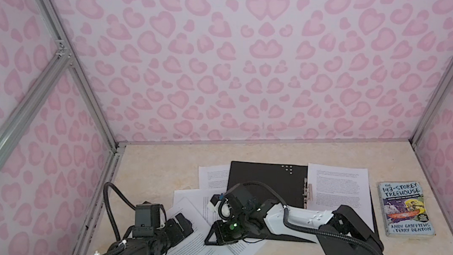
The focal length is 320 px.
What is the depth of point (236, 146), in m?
1.22
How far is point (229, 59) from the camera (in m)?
1.01
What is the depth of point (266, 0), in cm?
88.0
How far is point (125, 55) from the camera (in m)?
0.99
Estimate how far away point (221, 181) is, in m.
1.11
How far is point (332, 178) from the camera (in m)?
1.12
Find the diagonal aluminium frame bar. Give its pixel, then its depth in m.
(15, 122), 0.732 m
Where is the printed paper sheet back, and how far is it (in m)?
(210, 178), 1.129 m
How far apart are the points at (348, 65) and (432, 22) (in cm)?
25.3
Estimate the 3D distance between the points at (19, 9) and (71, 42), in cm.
16.9
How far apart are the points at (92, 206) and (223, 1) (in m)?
0.80
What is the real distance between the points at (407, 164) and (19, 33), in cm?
126.4
